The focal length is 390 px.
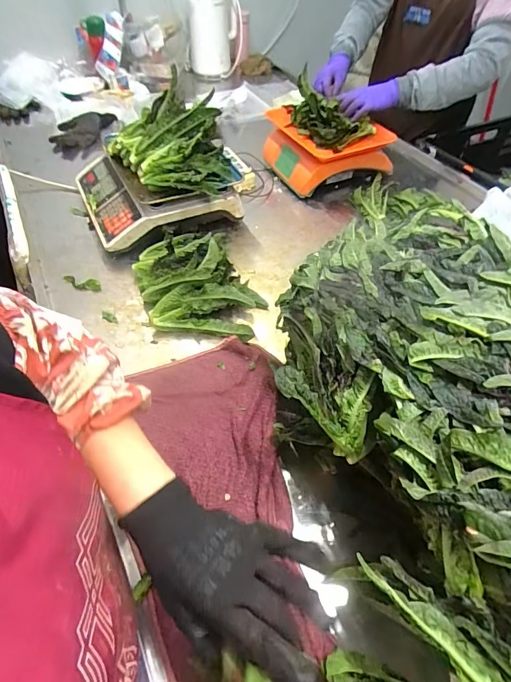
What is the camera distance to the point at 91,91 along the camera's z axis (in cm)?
129.2

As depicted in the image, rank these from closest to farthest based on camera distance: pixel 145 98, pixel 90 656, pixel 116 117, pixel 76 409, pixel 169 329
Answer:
pixel 90 656, pixel 76 409, pixel 169 329, pixel 116 117, pixel 145 98

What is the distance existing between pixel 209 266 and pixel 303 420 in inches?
13.17

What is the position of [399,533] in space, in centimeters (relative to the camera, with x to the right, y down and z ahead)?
(17.0, 22.8, 46.0)

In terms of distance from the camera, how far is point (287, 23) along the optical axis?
159.8cm

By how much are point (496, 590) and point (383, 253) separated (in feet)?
1.15

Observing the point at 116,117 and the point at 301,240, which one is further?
the point at 116,117

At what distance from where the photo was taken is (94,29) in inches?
50.76

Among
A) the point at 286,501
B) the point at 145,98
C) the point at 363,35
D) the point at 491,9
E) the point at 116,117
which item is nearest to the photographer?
the point at 286,501

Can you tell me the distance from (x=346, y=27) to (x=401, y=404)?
3.612 feet

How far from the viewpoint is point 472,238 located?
1.404 feet

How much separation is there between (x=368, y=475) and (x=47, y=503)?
0.38m

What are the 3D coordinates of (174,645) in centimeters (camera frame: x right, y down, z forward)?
(-8.8, 33.1, 42.2)

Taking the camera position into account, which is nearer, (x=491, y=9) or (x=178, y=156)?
(x=178, y=156)

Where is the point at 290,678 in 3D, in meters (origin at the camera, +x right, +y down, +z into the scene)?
(0.024, 0.232, 0.267)

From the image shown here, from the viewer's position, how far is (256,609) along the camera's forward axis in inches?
11.34

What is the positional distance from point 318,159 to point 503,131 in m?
0.77

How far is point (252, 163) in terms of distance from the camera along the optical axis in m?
1.09

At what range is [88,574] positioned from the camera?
0.27 m

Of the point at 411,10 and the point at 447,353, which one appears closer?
the point at 447,353

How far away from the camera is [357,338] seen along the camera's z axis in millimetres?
412

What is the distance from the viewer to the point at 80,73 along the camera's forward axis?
132.7 cm

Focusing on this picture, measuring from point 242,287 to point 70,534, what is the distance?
0.53m
